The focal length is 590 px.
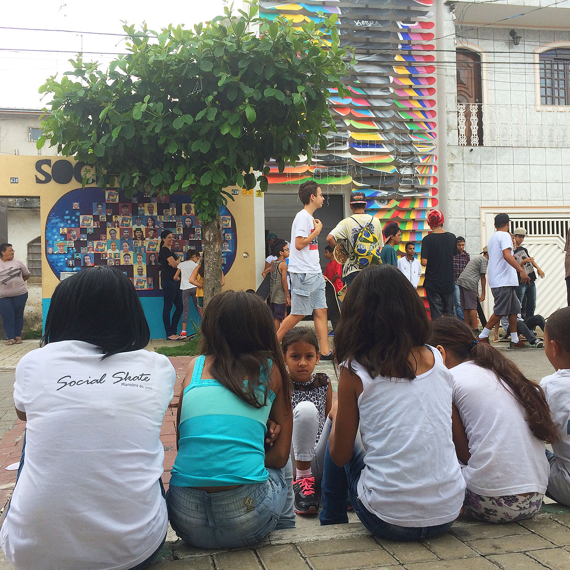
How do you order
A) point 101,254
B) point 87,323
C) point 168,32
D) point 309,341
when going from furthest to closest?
point 101,254
point 168,32
point 309,341
point 87,323

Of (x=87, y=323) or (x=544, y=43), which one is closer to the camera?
(x=87, y=323)

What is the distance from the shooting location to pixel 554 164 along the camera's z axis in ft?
41.5

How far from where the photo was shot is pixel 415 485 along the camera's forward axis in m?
2.30

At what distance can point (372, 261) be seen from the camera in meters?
6.86

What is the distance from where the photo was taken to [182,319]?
33.6 ft

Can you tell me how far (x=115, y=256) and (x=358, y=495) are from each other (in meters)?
8.54

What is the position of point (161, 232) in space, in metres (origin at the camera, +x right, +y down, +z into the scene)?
(-2.16, -0.91, 10.38)

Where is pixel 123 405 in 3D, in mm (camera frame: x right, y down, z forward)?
(-555, 414, 2043)

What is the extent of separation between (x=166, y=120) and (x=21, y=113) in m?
15.9

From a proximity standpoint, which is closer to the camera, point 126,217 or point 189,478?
point 189,478

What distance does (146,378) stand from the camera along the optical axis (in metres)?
2.15

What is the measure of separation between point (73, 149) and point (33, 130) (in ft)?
47.4

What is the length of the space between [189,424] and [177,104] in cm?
683

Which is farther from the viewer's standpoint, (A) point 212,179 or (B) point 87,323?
(A) point 212,179

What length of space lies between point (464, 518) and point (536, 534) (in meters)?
0.33

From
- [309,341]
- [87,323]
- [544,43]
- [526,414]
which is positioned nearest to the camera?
[87,323]

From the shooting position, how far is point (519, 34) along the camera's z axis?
43.3 feet

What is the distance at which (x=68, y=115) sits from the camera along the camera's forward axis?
856 cm

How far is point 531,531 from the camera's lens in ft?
8.27

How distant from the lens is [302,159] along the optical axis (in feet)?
36.5

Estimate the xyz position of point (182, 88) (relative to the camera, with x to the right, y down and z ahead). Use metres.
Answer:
(-1.41, -2.70, 8.20)

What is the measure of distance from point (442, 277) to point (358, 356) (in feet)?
20.3
